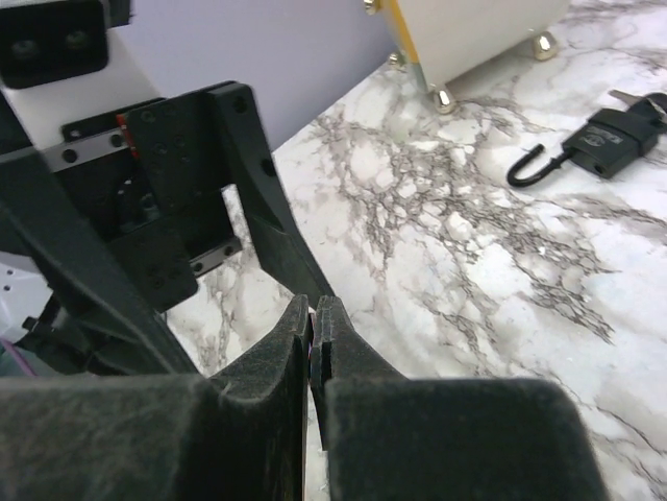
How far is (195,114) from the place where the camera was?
0.629 feet

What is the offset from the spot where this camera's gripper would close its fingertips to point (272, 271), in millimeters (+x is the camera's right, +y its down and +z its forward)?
(-27, -8, 74)

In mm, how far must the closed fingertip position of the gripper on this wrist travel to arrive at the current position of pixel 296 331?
44

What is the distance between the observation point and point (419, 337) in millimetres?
355

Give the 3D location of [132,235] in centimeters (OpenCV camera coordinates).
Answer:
(-9.3, -0.8, 18.6)

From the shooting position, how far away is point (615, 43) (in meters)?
0.442

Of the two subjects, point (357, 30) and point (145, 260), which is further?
point (357, 30)

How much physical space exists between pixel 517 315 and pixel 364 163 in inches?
11.76

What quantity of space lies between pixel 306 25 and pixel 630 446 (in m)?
0.655

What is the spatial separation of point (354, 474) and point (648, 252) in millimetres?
356

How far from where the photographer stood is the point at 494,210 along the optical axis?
0.393 metres

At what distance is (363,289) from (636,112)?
290 mm

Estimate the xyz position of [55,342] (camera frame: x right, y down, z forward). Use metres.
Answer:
(-0.271, 0.088, 0.394)

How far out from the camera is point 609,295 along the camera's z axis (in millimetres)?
297

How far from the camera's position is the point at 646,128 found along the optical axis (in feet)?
1.092

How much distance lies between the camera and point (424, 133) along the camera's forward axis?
51.8cm

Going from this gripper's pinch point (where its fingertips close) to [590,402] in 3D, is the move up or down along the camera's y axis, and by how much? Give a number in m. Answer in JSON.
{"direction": "down", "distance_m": 0.080}

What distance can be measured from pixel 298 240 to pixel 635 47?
17.80 inches

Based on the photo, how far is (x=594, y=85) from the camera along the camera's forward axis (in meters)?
0.422

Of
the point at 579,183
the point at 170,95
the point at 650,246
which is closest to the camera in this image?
the point at 650,246

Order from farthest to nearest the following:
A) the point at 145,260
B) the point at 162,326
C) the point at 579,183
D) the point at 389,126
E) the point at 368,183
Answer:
the point at 389,126 → the point at 368,183 → the point at 579,183 → the point at 145,260 → the point at 162,326

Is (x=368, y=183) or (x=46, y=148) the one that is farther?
(x=368, y=183)

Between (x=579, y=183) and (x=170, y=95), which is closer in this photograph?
(x=579, y=183)

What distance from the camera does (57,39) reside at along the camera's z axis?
151 mm

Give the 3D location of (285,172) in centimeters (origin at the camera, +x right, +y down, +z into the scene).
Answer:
(-7.8, -12.3, 63.7)

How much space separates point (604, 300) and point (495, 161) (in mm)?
188

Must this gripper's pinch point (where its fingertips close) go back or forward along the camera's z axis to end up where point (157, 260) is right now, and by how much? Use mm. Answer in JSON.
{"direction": "forward", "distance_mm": 49}
